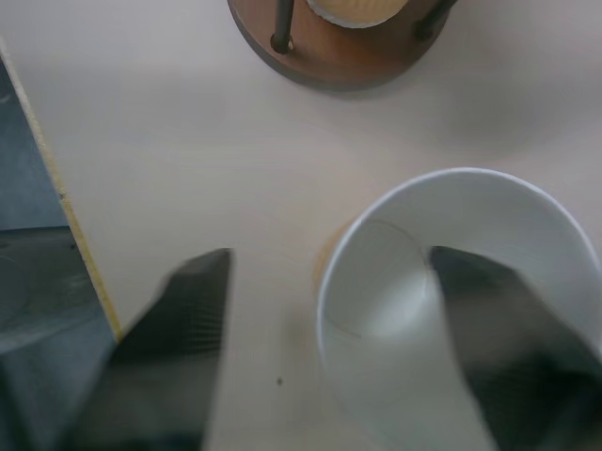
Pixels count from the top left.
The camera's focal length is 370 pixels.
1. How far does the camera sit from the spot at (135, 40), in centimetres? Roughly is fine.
16 centimetres
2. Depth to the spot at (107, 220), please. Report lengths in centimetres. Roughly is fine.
16 centimetres
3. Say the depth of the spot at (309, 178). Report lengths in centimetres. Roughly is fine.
17 centimetres
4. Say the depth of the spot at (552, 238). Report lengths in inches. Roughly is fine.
4 inches
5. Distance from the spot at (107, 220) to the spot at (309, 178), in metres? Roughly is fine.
0.09 metres
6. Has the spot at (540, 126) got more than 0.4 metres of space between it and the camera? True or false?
False
